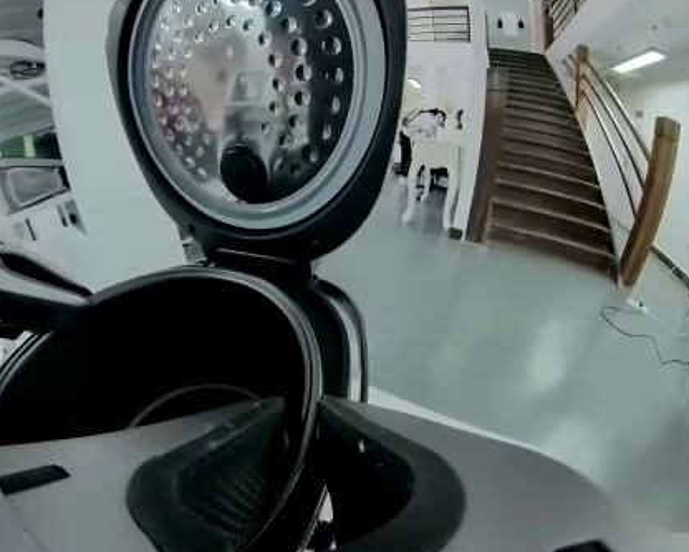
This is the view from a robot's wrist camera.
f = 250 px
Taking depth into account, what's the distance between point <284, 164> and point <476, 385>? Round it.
119 cm.
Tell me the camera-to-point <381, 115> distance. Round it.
12 cm.
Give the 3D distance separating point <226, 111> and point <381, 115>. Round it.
12 cm.
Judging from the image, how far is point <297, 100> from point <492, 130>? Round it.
196 cm.
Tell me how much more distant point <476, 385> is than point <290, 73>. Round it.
88 cm.
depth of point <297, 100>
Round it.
14 cm.
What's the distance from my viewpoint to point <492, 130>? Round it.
151 cm.
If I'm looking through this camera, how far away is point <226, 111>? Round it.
15 cm.
